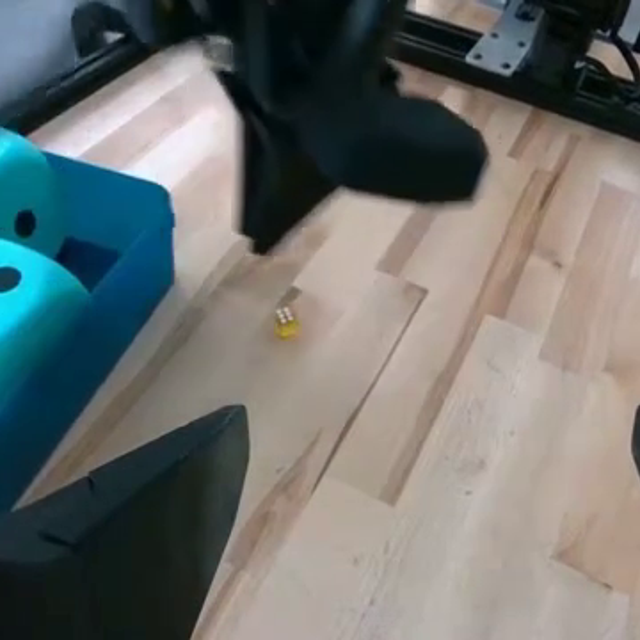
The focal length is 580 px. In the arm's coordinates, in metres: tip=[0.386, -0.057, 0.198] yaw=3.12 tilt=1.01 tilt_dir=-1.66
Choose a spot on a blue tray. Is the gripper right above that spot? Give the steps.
Blue tray: pixel (125, 267)
Spot straight below the gripper: (364, 633)
Offset right in the picture ≈ -0.147 m
Offset up in the picture ≈ 0.173 m
Picture right, in the arm's axes = (cos(yaw), sin(yaw)) = (cos(3.12), sin(3.12)) = (-1.000, 0.022)
Picture up, in the arm's axes = (-sin(yaw), cos(yaw)) = (-0.022, -1.000)
Move = offset right × picture right + offset up × picture up = -0.147 × (-1.000, 0.022) + 0.173 × (-0.022, -1.000) = (0.143, -0.176) m
New position = tip + move = (0.386, -0.057) + (0.143, -0.176) = (0.529, -0.233) m
Distance to move = √(0.143² + (-0.176)²) = 0.227 m
Lined up (within 0.02 m)? 0.227 ≥ 0.02, so no
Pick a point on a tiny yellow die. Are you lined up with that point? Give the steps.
Tiny yellow die: pixel (285, 317)
Spot straight below the gripper: (364, 633)
Offset right in the picture ≈ -0.059 m
Offset up in the picture ≈ 0.184 m
Picture right, in the arm's axes = (cos(yaw), sin(yaw)) = (cos(3.12), sin(3.12)) = (-1.000, 0.022)
Picture up, in the arm's axes = (-sin(yaw), cos(yaw)) = (-0.022, -1.000)
Move = offset right × picture right + offset up × picture up = -0.059 × (-1.000, 0.022) + 0.184 × (-0.022, -1.000) = (0.055, -0.185) m
New position = tip + move = (0.386, -0.057) + (0.055, -0.185) = (0.441, -0.242) m
Distance to move = √(0.055² + (-0.185)²) = 0.193 m
Lined up (within 0.02 m)? 0.193 ≥ 0.02, so no
